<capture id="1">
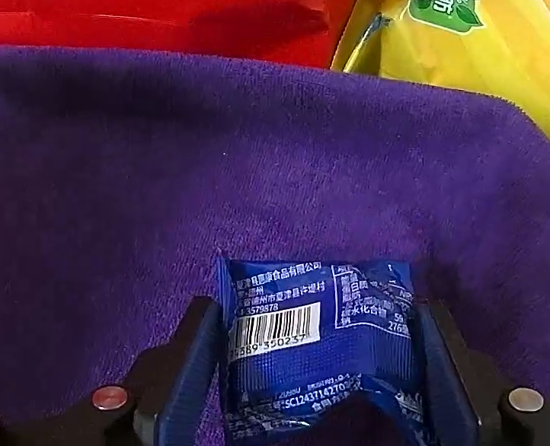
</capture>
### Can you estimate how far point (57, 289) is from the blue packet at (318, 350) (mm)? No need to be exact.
100 mm

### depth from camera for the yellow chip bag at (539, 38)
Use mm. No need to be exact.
149 mm

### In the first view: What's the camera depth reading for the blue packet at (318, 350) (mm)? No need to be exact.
102 mm

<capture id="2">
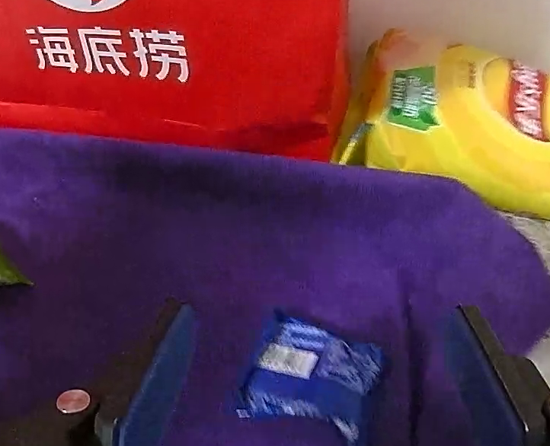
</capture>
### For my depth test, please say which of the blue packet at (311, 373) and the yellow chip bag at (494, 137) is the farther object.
The yellow chip bag

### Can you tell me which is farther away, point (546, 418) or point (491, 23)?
Point (491, 23)

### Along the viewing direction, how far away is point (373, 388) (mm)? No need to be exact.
181 mm

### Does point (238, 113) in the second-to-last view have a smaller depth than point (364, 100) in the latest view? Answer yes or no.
Yes

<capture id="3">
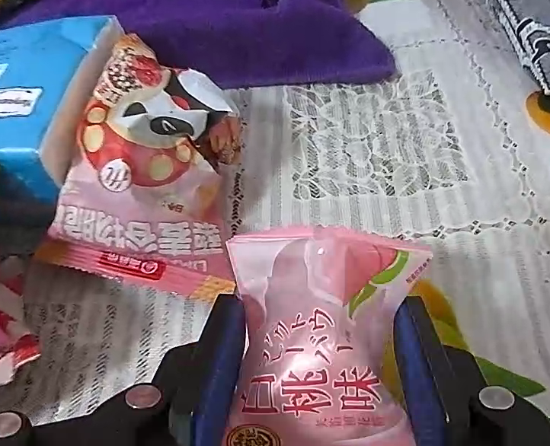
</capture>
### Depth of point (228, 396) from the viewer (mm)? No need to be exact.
94 mm

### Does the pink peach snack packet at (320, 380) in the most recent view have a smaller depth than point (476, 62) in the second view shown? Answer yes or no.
Yes

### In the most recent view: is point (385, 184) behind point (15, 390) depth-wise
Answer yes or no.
Yes

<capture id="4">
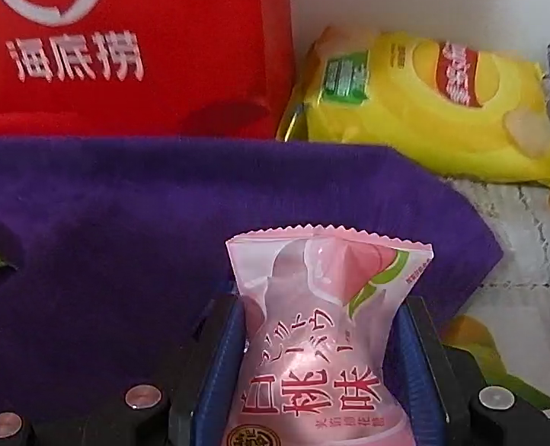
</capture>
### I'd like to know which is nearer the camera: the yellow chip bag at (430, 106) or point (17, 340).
Point (17, 340)

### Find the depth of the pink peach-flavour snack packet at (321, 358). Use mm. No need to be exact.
101 mm

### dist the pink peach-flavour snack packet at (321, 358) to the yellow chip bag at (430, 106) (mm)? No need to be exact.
202 mm

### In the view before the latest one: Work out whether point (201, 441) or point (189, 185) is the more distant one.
Point (189, 185)

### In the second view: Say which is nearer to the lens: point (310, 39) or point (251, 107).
Point (310, 39)

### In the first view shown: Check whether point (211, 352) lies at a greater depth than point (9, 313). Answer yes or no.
No

